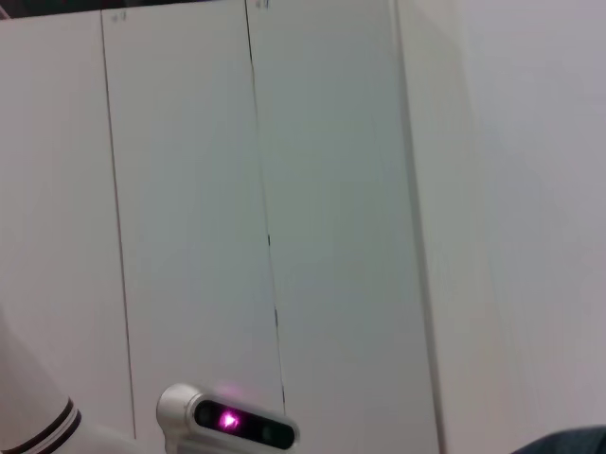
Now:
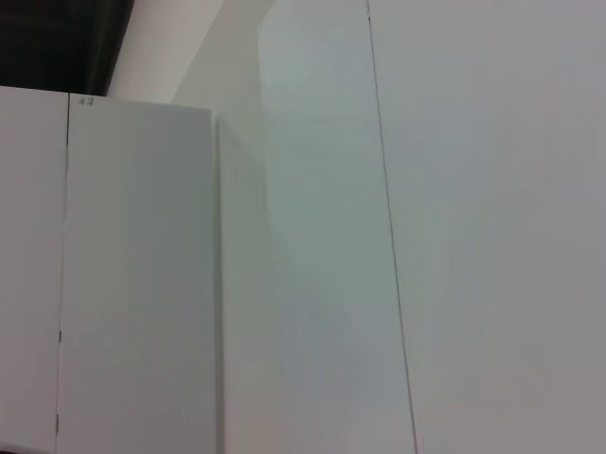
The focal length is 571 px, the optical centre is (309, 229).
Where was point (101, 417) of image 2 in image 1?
[314, 309]
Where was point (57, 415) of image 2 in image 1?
[275, 308]
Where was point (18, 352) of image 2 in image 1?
[235, 252]
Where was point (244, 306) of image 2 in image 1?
[443, 196]
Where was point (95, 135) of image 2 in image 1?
[275, 36]
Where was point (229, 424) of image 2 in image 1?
[437, 314]
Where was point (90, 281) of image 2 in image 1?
[288, 183]
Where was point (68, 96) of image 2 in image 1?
[245, 2]
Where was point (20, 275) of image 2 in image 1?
[227, 183]
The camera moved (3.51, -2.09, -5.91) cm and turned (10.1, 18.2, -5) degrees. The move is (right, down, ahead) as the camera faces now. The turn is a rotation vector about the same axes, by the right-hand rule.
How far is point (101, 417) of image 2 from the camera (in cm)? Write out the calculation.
In image 1: (314, 309)
Lens distortion: small
With the camera's turn undone = (314, 309) rotated by (-10.1, -18.2, 5) degrees = (110, 415)
Shift in x = 110 - 101 = 9 px, too small to triangulate
Estimated depth ≈ 146.9 cm
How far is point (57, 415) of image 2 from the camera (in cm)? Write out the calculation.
In image 1: (275, 308)
Lens distortion: small
With the camera's turn undone = (275, 308) rotated by (-10.1, -18.2, 5) degrees = (64, 413)
Shift in x = 64 - 57 = 7 px, too small to triangulate
Estimated depth ≈ 143.7 cm
